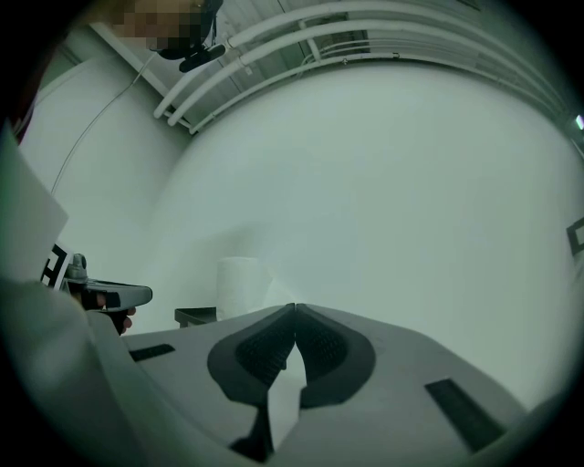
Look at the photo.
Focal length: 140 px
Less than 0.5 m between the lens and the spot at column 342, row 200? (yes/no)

Yes

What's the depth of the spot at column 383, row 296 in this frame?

Approx. 0.168 m

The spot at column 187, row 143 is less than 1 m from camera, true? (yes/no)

No

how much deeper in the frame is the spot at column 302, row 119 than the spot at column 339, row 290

Approx. 0.235 m

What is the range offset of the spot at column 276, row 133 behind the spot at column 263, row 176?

Approx. 0.080 m

